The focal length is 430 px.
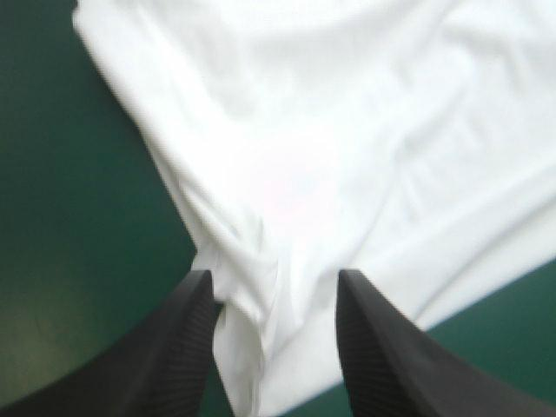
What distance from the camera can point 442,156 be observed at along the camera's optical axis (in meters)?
0.304

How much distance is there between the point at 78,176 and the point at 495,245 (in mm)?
285

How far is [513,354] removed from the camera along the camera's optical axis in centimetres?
30.1

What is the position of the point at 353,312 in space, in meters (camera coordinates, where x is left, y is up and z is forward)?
(-0.018, -0.029, 0.100)

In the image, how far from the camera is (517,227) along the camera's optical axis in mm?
309

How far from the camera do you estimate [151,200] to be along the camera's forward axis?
10.87 inches

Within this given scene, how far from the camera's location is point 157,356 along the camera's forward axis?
7.5 cm

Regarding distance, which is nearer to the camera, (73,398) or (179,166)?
(73,398)

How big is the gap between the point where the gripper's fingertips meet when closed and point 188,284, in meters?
0.029

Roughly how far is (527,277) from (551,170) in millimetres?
80

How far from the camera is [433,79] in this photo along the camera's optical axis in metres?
0.304

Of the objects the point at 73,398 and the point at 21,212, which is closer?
the point at 73,398

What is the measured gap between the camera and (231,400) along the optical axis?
268mm

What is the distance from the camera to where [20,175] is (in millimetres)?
267

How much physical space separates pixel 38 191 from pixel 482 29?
31.9cm

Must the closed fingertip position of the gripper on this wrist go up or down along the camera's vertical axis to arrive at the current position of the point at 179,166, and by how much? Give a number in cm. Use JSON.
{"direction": "up", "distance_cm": 4.4}

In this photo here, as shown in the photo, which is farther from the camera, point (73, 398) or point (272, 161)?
point (272, 161)

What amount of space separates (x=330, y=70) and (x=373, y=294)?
219mm

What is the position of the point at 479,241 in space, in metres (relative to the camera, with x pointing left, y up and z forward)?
(-0.144, -0.038, 0.303)

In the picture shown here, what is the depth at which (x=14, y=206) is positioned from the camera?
0.265 meters

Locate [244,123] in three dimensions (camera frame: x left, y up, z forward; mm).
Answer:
(19, 41, 277)

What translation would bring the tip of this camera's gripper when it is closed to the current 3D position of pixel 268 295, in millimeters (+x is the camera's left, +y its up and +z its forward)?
(5, -30, 121)

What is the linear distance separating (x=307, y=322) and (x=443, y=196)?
129 millimetres

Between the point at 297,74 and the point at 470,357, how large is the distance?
22.6 cm

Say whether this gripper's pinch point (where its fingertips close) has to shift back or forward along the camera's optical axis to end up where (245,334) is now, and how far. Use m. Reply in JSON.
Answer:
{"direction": "forward", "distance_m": 0.138}
